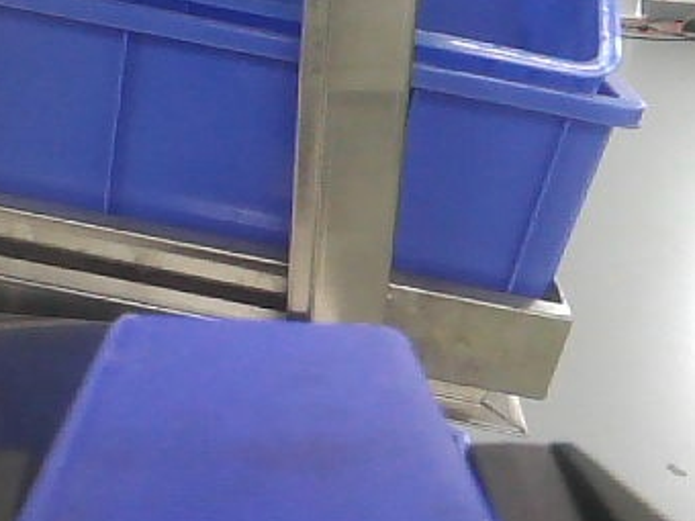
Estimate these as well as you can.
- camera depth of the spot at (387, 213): 59.2 centimetres
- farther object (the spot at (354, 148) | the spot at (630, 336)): the spot at (630, 336)
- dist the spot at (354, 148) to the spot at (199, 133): 12.6 centimetres
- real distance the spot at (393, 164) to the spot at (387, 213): 3.1 centimetres
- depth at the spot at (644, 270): 235.5 centimetres
